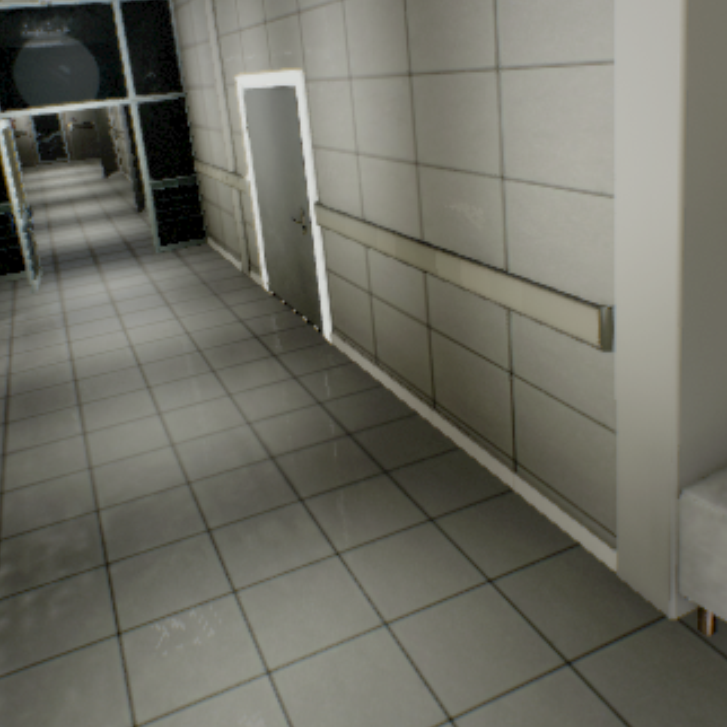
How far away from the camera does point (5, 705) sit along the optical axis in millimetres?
2912

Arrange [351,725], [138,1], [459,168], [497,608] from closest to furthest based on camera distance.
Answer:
[351,725], [497,608], [459,168], [138,1]

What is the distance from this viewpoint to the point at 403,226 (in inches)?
169

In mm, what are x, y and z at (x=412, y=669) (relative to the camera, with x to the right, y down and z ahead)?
(174, 1107, 2914)

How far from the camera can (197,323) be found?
6717 mm

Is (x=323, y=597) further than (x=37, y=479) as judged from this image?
No

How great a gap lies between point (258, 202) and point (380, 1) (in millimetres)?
3404

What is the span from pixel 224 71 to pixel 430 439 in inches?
186

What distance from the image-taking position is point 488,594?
10.6ft

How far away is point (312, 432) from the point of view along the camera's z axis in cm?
463

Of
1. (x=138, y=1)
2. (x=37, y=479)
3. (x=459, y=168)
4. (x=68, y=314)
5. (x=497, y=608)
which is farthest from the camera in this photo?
(x=138, y=1)

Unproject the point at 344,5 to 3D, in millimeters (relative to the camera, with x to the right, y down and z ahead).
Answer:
(-120, -2253, 4234)

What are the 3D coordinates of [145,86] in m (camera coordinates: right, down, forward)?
(-2.80, -3.58, 8.74)

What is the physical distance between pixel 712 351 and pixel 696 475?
49 centimetres

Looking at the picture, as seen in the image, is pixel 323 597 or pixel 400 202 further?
pixel 400 202

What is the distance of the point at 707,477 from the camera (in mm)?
2808

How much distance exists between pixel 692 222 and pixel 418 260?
1873mm

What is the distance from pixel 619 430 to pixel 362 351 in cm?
269

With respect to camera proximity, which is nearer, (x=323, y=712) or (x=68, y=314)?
(x=323, y=712)

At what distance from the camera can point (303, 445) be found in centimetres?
449

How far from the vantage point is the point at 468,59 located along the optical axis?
127 inches

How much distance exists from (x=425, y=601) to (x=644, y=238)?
1736mm

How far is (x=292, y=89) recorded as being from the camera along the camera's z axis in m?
5.36
